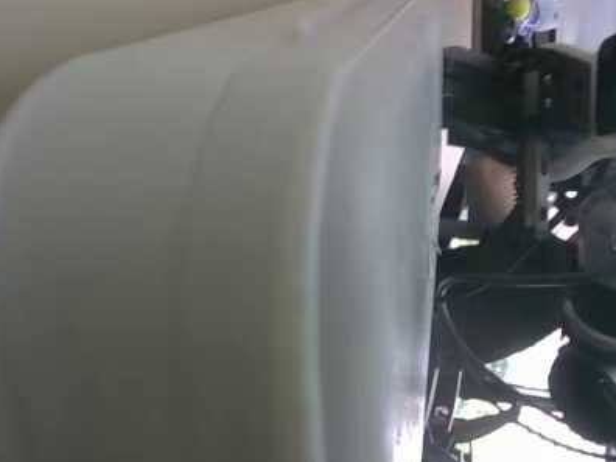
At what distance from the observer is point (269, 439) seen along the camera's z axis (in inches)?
2.29

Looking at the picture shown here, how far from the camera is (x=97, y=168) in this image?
6.1 cm

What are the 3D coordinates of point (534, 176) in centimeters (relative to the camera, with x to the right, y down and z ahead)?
(9.8, -2.4, 26.0)

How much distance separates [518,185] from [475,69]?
55mm

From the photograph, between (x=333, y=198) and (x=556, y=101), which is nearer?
(x=333, y=198)

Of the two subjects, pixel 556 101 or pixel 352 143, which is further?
pixel 556 101

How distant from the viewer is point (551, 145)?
0.26 metres

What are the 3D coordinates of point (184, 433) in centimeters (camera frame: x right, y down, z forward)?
(-1.2, 1.9, 5.9)

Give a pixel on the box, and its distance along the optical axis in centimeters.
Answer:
[218,291], 5.8 centimeters

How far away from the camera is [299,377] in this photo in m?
0.06

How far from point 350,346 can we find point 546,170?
22.8cm

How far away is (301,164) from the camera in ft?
0.20

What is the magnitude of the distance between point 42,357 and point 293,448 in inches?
1.02

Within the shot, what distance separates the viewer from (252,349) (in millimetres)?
57

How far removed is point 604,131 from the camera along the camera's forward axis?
24.1 centimetres

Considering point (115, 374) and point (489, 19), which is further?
point (489, 19)

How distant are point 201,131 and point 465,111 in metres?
0.21

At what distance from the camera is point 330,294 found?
0.197 ft
